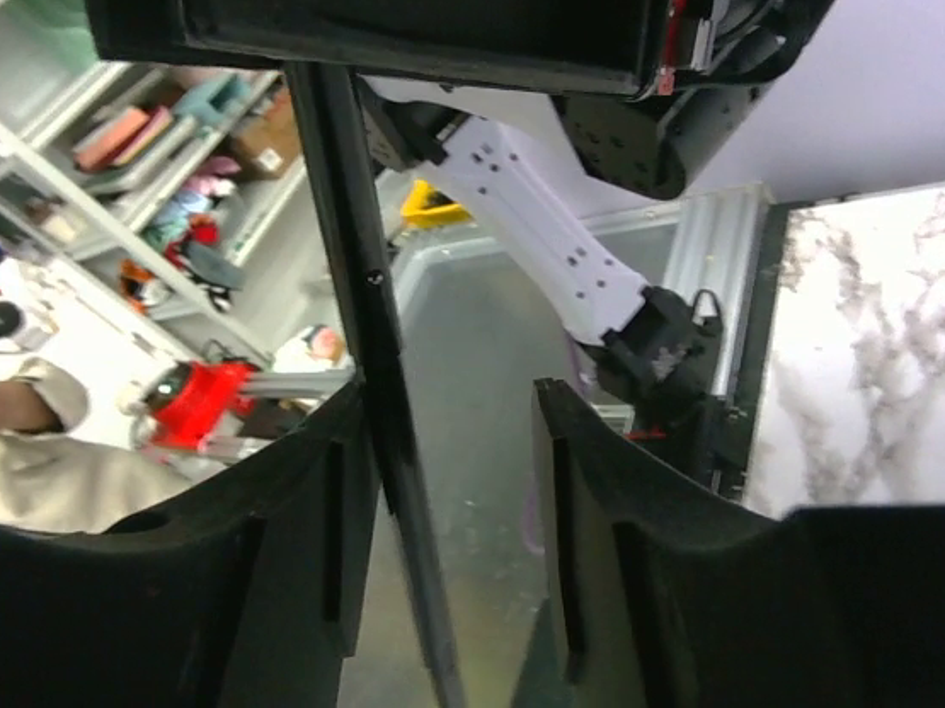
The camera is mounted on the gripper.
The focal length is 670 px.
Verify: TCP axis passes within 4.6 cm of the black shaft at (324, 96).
Nope
